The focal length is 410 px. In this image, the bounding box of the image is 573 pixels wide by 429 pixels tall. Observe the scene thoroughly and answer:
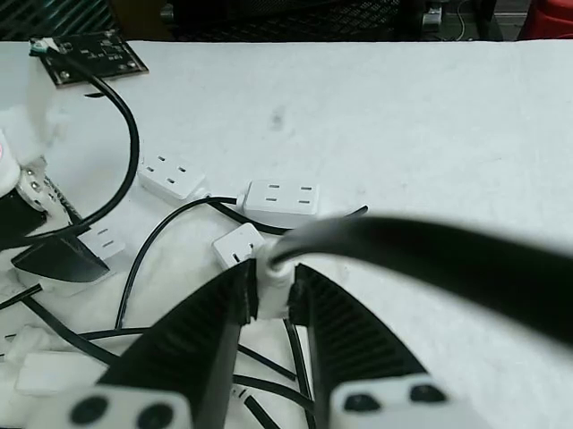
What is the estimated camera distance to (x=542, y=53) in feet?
1.191

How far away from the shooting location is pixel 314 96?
0.361m

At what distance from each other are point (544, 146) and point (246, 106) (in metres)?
0.236

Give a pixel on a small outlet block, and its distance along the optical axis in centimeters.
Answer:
(235, 242), 24.9 centimeters

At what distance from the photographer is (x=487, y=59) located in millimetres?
369

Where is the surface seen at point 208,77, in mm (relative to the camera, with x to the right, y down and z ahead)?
(-72, -130, 402)

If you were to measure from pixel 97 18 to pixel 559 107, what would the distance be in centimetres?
81.0

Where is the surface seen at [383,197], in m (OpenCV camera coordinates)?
(0.071, -0.008, 0.281)

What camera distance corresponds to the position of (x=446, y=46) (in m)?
0.394

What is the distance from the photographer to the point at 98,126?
14.82 inches

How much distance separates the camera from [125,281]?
26.5 centimetres

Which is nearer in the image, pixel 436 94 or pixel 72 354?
pixel 72 354

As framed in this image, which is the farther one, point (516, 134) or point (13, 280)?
point (516, 134)

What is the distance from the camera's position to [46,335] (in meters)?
0.249

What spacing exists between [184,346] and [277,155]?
23.9 cm

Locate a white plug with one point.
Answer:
(268, 268)

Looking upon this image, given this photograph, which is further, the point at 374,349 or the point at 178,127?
the point at 178,127

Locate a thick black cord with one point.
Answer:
[430,249]

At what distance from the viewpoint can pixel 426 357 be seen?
213 millimetres

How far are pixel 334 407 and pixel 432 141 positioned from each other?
0.887 feet
